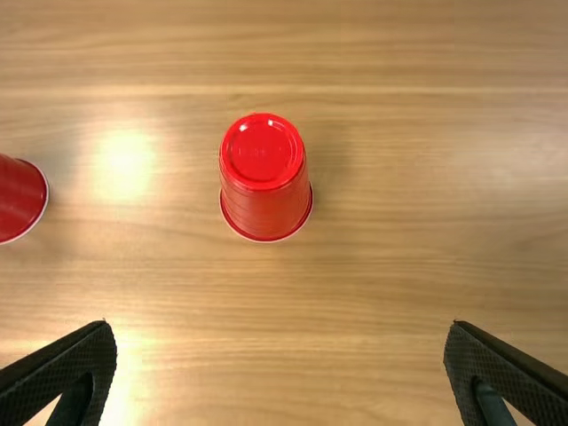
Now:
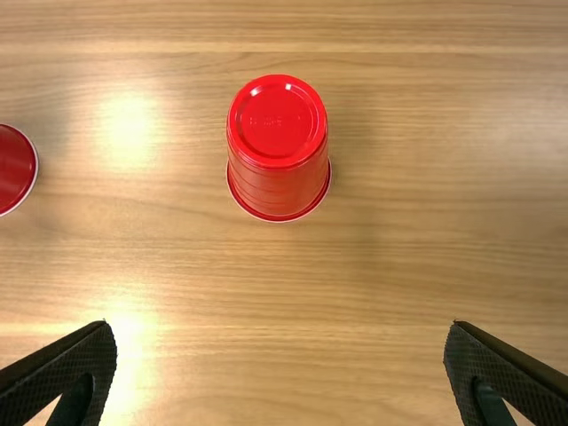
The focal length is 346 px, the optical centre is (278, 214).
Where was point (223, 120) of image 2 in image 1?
[216, 152]
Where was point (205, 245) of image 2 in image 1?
[200, 264]
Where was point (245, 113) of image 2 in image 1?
[235, 145]
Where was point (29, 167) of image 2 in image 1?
[41, 196]
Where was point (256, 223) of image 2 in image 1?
[246, 243]
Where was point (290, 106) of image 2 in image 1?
[272, 139]
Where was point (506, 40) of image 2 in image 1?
[462, 82]
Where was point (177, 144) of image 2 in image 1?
[175, 174]
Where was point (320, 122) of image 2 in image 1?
[298, 151]
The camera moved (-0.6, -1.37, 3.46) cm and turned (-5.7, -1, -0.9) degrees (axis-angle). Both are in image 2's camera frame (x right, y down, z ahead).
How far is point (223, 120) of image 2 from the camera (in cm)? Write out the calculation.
Match in image 1: (216, 152)
Lens distortion: small
Corrected for the turn = (216, 152) rotated by (5.7, 1, 0.9) degrees = (222, 115)
Shift in y = 115 - 120 = -5 px, too small to triangulate
Depth: about 33.4 cm
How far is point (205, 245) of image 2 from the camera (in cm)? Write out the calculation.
Match in image 1: (200, 264)
Lens distortion: small
Corrected for the turn = (200, 264) rotated by (5.7, 1, 0.9) degrees = (207, 228)
Shift in y = 228 - 245 = -17 px
Pixels from centre = 228 - 214 = 14 px
Depth = (focal length * move down - pixels from centre * move ahead) / shift = (346 * (-1.37) - 14 * 3.46) / (-17) = (-474.02 - 48.44) / (-17) = -522.46 / (-17) = 30.7 cm
